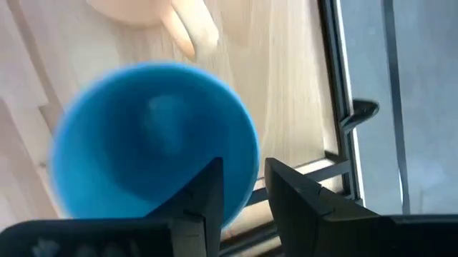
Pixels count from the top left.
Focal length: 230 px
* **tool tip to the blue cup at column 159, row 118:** 7 centimetres
